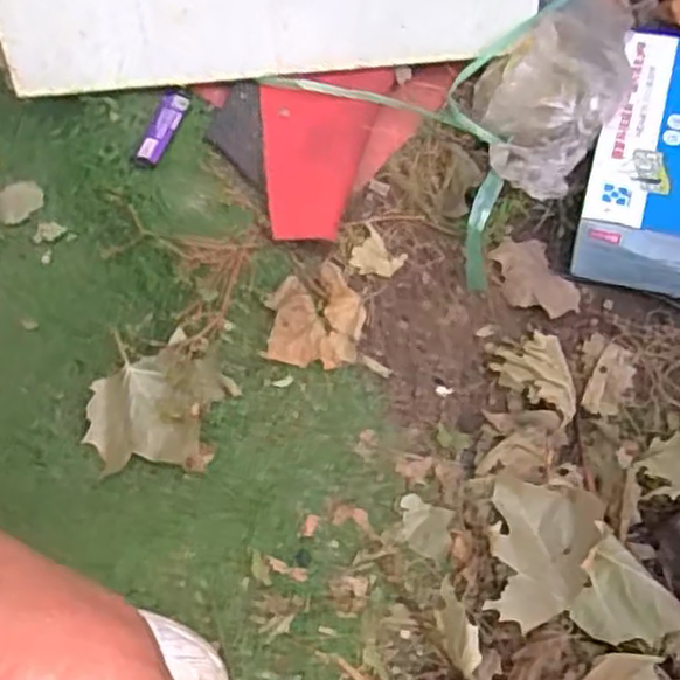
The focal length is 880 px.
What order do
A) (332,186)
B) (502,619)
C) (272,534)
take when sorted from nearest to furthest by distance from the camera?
(502,619), (272,534), (332,186)

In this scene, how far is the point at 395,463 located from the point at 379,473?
0.63 inches

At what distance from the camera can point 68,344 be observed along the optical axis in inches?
30.46

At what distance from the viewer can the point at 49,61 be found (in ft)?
2.60

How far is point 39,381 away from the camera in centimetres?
76.9

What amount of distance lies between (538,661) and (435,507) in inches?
5.53

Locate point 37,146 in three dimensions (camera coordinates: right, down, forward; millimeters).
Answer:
(-277, -177, 869)

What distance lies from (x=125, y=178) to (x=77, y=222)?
6.9 centimetres

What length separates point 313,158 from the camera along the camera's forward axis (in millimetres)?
769

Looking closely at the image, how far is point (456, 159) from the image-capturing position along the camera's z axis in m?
0.81

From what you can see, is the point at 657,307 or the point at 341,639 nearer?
the point at 341,639

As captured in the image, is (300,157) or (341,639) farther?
(300,157)

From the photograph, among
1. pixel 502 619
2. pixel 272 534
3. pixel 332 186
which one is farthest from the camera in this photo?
pixel 332 186

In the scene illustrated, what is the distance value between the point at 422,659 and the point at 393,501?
0.12 m

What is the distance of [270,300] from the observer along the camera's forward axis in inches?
28.20

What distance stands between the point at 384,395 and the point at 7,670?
519 mm

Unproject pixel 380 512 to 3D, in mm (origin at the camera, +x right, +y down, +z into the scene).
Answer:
(32, 136, 681)

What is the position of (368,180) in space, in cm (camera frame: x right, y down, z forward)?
(2.7, -13.8, 78.2)

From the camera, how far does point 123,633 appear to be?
0.24m

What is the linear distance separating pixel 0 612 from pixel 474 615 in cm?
46.7

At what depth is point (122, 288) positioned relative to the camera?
79.1 centimetres

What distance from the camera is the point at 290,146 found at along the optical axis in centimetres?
77.9

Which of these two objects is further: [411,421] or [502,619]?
[411,421]
